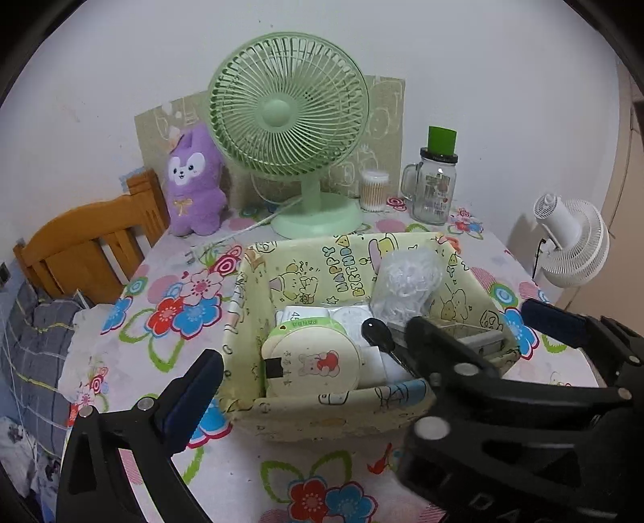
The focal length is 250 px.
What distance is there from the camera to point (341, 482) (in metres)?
0.149

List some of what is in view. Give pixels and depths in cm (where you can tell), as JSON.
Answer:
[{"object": "wooden chair", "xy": [89, 241]}, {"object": "purple plush", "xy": [193, 185], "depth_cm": 39.0}, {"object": "green desk fan", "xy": [290, 133], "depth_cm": 25.7}, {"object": "green lid", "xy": [442, 141], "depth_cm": 34.0}, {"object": "white fan", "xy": [576, 241]}, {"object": "yellow cartoon-print fabric basket", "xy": [322, 406], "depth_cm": 11.2}]

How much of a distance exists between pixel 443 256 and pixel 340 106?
8.11 inches

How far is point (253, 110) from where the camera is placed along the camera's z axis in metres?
0.235

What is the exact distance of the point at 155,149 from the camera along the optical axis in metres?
0.402

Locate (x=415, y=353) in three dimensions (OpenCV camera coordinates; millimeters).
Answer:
(36, 29, 92)

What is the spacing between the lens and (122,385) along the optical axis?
0.203 m

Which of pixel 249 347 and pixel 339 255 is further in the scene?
pixel 339 255

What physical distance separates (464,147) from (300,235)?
0.456 meters

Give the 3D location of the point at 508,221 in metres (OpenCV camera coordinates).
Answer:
(0.583, -0.190, 0.607)

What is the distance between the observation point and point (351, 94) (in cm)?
23.0

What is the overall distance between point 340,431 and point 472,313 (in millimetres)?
138

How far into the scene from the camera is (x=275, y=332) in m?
0.214

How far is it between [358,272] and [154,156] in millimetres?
531

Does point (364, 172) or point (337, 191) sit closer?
point (364, 172)

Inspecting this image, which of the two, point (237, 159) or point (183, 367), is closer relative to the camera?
point (183, 367)

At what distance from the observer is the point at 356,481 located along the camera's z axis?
14.9 centimetres

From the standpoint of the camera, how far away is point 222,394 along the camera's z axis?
0.384 ft
